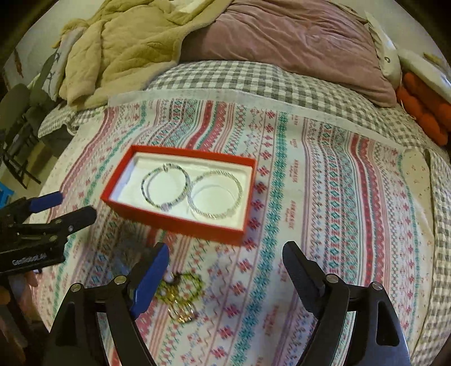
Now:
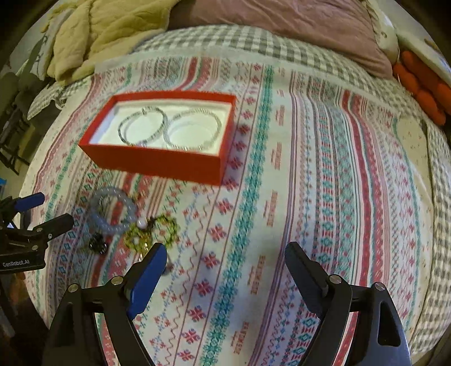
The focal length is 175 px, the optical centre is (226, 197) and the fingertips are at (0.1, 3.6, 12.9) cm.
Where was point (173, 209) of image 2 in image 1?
[197, 267]
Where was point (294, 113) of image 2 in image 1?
[306, 167]
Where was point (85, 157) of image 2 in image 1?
[105, 203]
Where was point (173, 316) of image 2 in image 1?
[198, 354]
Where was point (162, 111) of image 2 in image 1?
[184, 171]
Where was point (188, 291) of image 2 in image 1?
[212, 335]
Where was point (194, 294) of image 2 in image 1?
[217, 337]
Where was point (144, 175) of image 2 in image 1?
[167, 232]
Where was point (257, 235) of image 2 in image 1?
[272, 289]
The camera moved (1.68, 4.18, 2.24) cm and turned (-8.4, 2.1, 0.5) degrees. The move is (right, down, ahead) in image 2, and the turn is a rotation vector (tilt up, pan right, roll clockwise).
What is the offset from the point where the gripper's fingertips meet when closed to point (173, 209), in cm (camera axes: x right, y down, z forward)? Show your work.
Match in image 1: (197, 267)
Lens distortion: too large to triangulate
Depth by eye ≈ 18.3 cm
Right of the camera ≈ -5.8 cm
Down from the camera ≈ 1.4 cm
From the fingertips = (right, down, depth) − fingertips = (-5.8, 1.4, 18.3) − (0.1, 3.6, 12.9) = (-5.9, -2.2, 5.4) cm
Is that point where the fingertips would close? no
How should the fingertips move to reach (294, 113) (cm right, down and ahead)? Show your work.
Match in image 1: (306, 167)
Lens distortion: too large to triangulate
Depth by eye ≈ 22.9 cm
Right of the camera ≈ 10.2 cm
Down from the camera ≈ -12.6 cm
From the fingertips = (right, down, depth) − fingertips = (10.2, -12.6, 22.9) − (0.1, 3.6, 12.9) = (10.1, -16.2, 10.0) cm
Is that point where the fingertips would close? no
